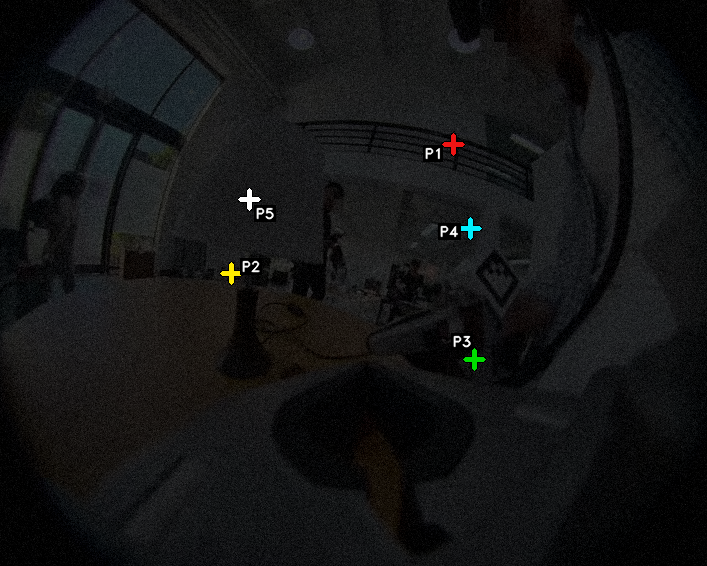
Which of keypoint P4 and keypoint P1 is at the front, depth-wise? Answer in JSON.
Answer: {"result": "keypoint P1"}
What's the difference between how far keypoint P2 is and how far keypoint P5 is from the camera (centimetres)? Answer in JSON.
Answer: {"result_cm": 323}
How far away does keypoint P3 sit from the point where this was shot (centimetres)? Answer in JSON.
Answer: {"result_cm": 14}
